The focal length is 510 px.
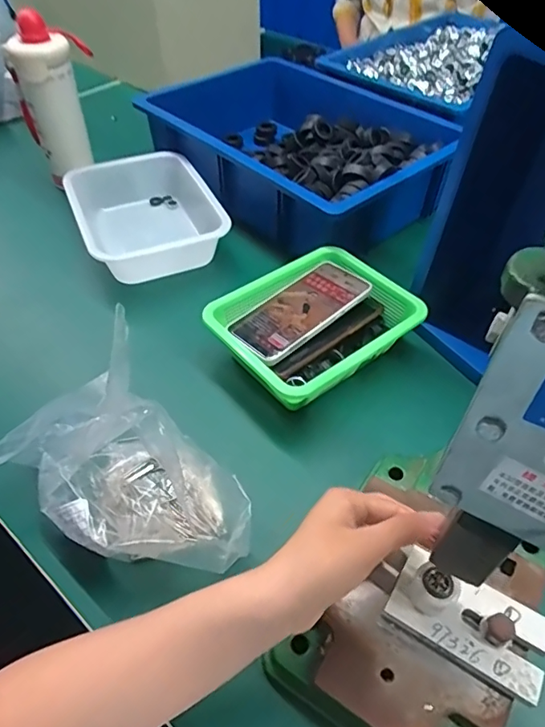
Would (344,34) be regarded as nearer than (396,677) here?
No

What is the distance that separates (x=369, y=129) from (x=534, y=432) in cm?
70.2

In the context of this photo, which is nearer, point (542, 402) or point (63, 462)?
point (542, 402)

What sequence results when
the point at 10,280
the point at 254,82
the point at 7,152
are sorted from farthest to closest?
the point at 10,280, the point at 7,152, the point at 254,82

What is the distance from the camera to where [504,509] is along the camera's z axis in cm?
23.6

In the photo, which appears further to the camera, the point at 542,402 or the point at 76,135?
the point at 76,135

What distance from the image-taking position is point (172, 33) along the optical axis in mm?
1061

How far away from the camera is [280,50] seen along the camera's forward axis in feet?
4.104

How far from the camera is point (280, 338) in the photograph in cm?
53.7

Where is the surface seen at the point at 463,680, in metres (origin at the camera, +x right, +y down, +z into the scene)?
(0.127, 0.210, 0.334)

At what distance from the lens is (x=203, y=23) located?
1.120m

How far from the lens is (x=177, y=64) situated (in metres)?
1.143

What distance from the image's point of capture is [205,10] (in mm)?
1103

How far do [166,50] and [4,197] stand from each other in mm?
466

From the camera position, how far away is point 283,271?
1.951 feet

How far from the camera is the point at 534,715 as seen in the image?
0.376m

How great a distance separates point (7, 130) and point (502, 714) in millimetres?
1171

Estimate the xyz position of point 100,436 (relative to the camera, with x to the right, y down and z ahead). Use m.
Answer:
(-0.144, 0.062, 0.422)

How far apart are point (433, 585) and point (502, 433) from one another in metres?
0.184

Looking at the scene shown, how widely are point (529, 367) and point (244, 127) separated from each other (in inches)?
37.24

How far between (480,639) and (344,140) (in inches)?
28.05

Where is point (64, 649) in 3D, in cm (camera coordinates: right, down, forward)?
(-13.1, 18.0, 31.5)

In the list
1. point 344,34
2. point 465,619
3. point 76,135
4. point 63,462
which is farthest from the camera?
point 344,34
